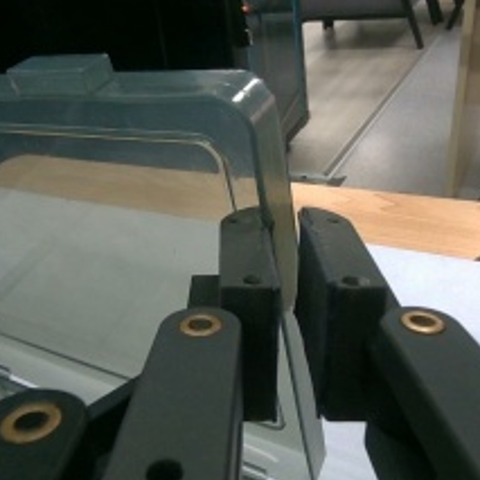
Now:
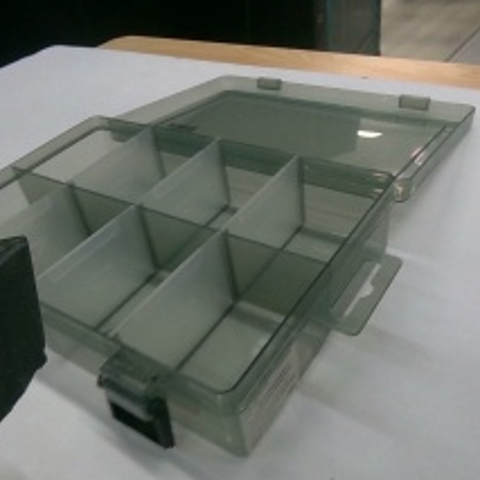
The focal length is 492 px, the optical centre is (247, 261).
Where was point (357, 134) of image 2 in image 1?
hidden
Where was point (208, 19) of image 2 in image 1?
hidden
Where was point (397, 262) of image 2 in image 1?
out of view
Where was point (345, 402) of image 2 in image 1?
out of view
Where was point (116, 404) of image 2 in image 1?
out of view
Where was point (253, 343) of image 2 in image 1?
out of view
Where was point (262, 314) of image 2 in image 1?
out of view
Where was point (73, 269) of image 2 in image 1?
out of view
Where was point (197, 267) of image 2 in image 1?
out of view
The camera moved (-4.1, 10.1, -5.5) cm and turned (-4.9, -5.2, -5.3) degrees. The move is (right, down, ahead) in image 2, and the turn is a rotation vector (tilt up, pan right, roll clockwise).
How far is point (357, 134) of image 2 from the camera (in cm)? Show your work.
In image 1: hidden, so can't triangulate
Depth by eye ≈ 31.6 cm
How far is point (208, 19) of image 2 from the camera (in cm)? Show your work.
In image 1: hidden, so can't triangulate
Depth by eye ≈ 133.4 cm
